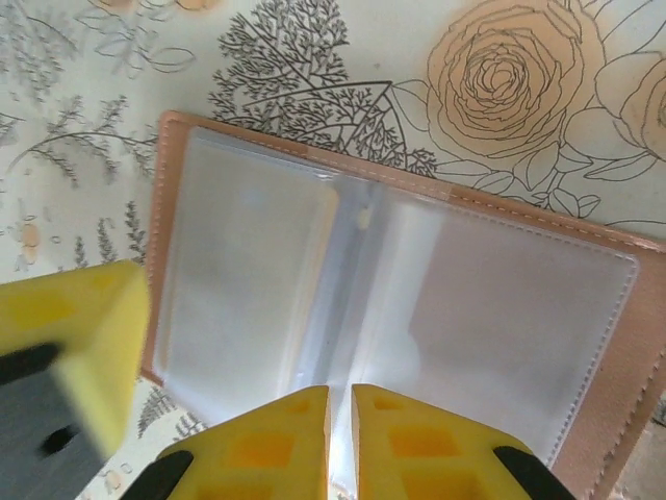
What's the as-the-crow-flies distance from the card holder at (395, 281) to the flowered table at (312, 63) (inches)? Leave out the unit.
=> 2.7
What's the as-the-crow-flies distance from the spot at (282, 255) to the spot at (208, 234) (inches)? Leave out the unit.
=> 1.2
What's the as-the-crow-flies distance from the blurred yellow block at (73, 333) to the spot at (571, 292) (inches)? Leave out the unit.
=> 4.3
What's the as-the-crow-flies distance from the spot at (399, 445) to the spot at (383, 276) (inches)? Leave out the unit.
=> 2.2
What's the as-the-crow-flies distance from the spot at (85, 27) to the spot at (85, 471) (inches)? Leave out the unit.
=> 6.3
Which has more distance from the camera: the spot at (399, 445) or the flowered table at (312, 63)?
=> flowered table at (312, 63)
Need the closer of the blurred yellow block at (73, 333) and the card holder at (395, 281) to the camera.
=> blurred yellow block
